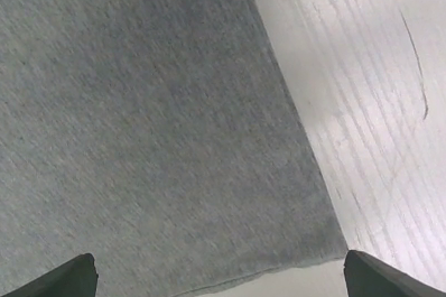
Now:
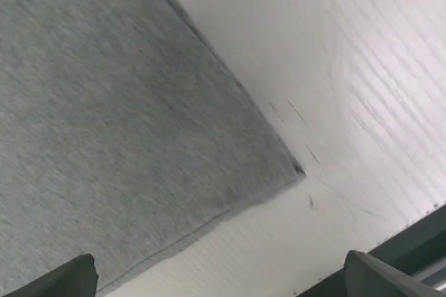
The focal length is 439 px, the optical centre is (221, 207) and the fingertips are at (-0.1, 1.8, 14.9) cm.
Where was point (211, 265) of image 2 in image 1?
out of view
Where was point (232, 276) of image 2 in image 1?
out of view
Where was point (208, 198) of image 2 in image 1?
[264, 254]
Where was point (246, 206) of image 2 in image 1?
[294, 267]
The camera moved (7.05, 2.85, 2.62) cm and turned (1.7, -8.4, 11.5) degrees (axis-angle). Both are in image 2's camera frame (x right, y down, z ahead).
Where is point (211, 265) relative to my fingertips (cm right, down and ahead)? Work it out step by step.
In image 1: out of view, so can't triangulate
Depth by eye ≈ 23.1 cm
Right of the camera = (x - centre x) · depth / focal length = (211 - 221) · 23.1 / 439 = -0.5 cm
Down from the camera = (y - centre y) · depth / focal length = (265 - 207) · 23.1 / 439 = 3.1 cm
Offset = (right, down, depth) - fingertips = (-0.5, 3.1, 23.1) - (-0.1, 1.8, 14.9) = (-0.4, 1.3, 8.2) cm
Would the fingertips close on that exact spot? no
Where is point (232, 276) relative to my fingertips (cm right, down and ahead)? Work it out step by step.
In image 1: out of view, so can't triangulate
Depth by eye ≈ 23.4 cm
Right of the camera = (x - centre x) · depth / focal length = (232 - 221) · 23.4 / 439 = 0.6 cm
Down from the camera = (y - centre y) · depth / focal length = (276 - 207) · 23.4 / 439 = 3.7 cm
Offset = (right, down, depth) - fingertips = (0.6, 3.7, 23.4) - (-0.1, 1.8, 14.9) = (0.7, 1.9, 8.5) cm
Would the fingertips close on that exact spot? no
